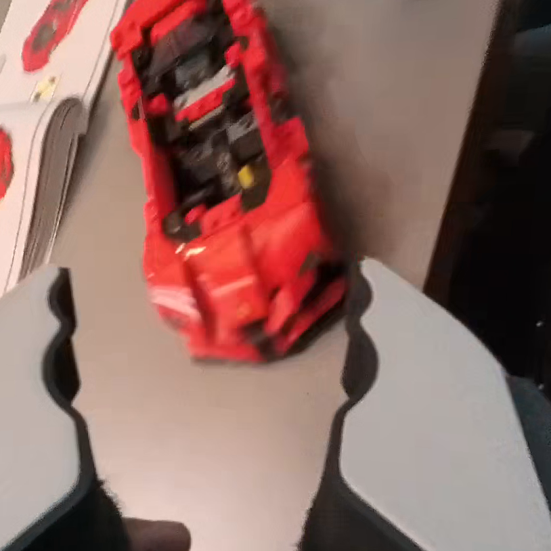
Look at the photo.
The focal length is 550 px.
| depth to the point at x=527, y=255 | 18 cm |
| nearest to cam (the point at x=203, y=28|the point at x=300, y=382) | the point at x=300, y=382 |
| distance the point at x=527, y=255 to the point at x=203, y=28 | 15 cm |
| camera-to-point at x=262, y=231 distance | 18 cm |
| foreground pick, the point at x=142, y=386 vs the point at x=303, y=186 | the point at x=303, y=186 |
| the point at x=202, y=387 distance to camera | 20 cm |
